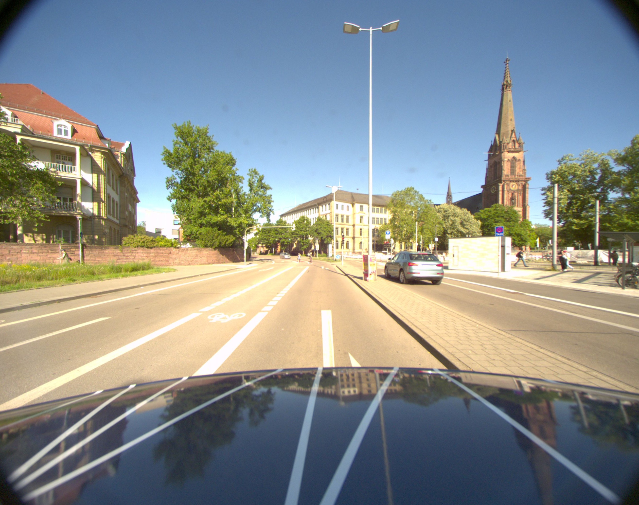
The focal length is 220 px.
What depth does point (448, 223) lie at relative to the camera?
205ft

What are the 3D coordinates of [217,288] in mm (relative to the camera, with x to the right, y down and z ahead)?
(-5216, 1695, 11342)

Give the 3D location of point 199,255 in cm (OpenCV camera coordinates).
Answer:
(-1564, -1, 2881)

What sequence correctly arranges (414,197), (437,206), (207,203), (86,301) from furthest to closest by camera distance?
(437,206) > (414,197) > (207,203) > (86,301)

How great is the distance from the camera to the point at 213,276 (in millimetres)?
17128

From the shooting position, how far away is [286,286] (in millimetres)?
11627

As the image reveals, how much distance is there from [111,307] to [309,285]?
25.3ft

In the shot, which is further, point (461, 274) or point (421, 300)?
point (461, 274)

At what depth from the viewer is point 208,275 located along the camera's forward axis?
18376mm

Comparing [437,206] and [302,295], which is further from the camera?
[437,206]

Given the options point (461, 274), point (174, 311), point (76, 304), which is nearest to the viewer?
point (174, 311)

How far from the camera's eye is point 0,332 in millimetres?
5316

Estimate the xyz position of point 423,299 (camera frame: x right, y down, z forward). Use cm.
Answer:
(352, 154, 771)

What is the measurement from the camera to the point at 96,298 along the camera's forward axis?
30.5 feet

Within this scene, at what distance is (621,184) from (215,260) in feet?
214

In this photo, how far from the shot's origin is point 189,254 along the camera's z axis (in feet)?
90.7

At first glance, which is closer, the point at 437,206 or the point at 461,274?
the point at 461,274

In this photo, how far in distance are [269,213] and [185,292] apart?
27.2 meters

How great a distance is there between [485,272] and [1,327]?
2437 cm

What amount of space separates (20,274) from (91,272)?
2699 millimetres

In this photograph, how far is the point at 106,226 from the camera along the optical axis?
3049cm

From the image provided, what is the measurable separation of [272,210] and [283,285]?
83.0ft

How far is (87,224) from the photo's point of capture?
29.1m
